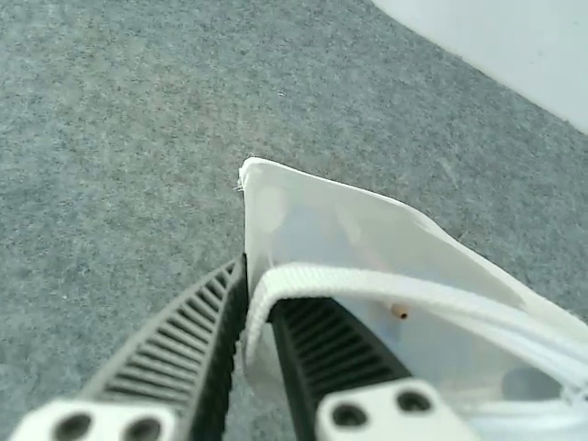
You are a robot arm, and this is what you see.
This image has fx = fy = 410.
Point 326,314 is it farther from camera than point 436,169? Reply YES or NO.
Answer:
NO
For this image, determine the depth of point 127,95. In cm, please.
Answer:
about 33.8 cm
What's the distance from my viewpoint to point 163,149, in cm?
Answer:
about 32.4 cm
